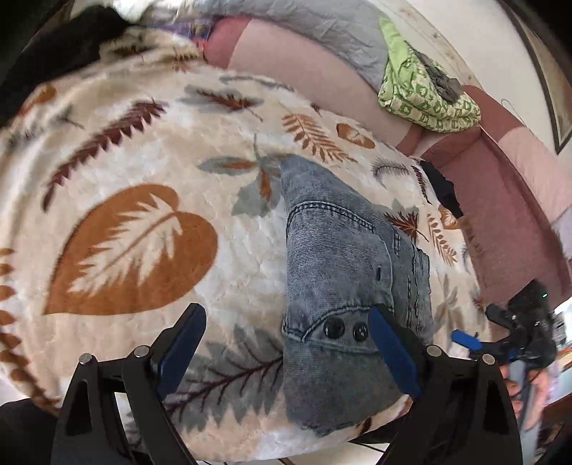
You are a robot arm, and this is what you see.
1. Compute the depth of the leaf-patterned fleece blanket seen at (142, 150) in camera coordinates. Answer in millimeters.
180mm.
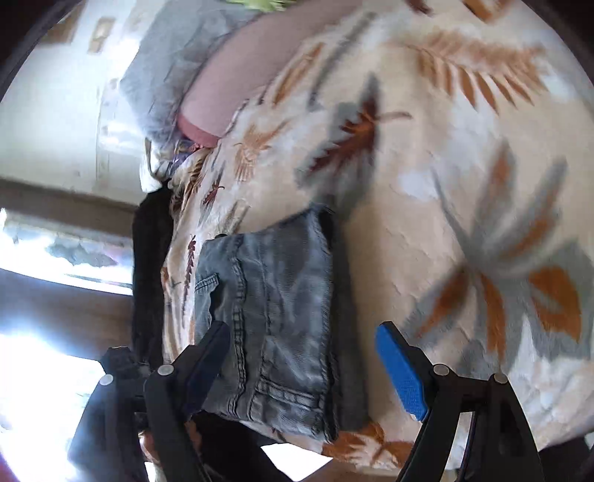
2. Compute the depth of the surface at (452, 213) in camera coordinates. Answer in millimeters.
113mm.
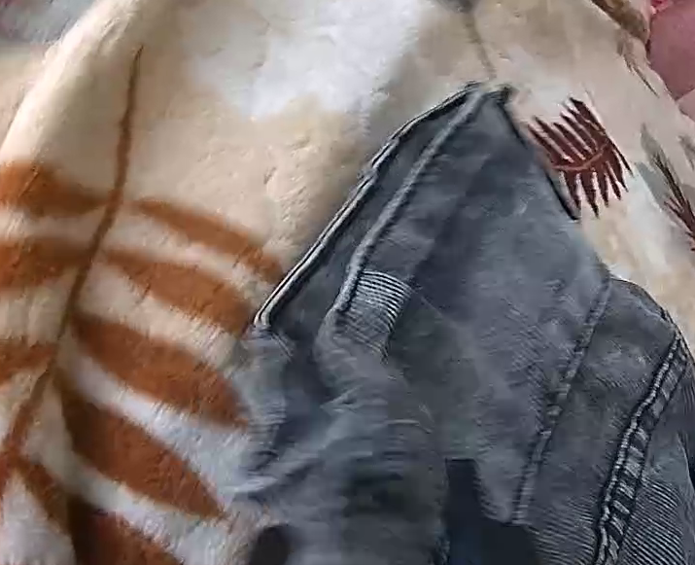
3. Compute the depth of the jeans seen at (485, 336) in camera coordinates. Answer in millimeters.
137mm.
